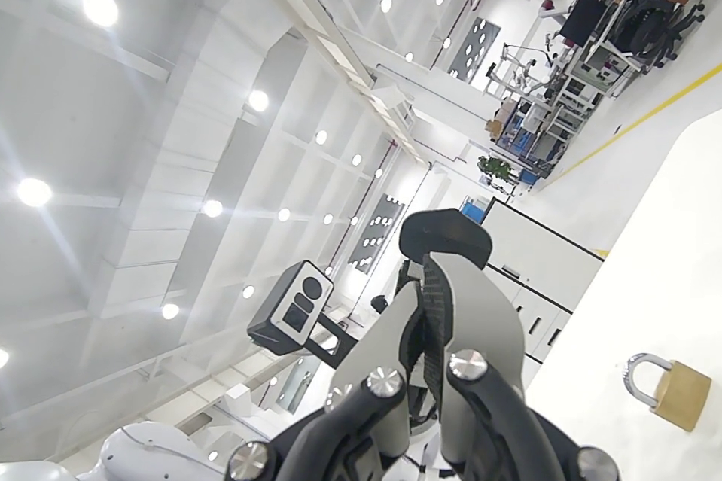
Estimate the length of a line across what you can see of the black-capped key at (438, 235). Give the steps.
Actual span ≈ 6.1 cm
Endpoints: (400, 231), (492, 242)
Span in pixels = √((492 - 400)² + (242 - 231)²) = 93 px
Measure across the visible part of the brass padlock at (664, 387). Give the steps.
Actual span ≈ 4.4 cm
Endpoints: (652, 411), (678, 361)
Span in pixels = √((678 - 652)² + (411 - 361)²) = 56 px
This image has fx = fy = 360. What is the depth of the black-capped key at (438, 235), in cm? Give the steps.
Distance = focal length · actual span / span in pixels = 360 · 6.1 / 93 = 23.6 cm
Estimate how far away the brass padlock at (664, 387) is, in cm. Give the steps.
Distance = focal length · actual span / span in pixels = 360 · 4.4 / 56 = 28.3 cm
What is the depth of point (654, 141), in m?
2.687
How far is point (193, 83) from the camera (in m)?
3.127
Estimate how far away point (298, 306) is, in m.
0.271
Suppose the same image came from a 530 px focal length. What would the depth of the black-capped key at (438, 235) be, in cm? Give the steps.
Distance = focal length · actual span / span in pixels = 530 · 6.1 / 93 = 34.8 cm
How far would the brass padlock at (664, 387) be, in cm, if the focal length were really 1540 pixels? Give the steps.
Distance = focal length · actual span / span in pixels = 1540 · 4.4 / 56 = 121.0 cm
